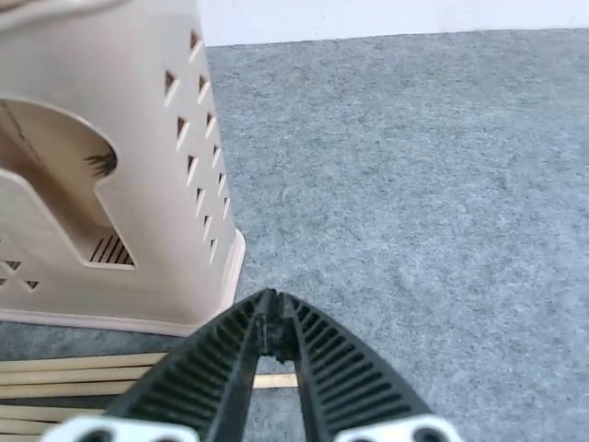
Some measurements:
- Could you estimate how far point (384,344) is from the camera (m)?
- ~0.203 metres
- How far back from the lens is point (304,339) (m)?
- ~0.105 metres
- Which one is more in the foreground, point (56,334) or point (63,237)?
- point (63,237)
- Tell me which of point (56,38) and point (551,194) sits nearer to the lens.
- point (56,38)
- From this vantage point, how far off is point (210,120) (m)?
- ~0.170 metres
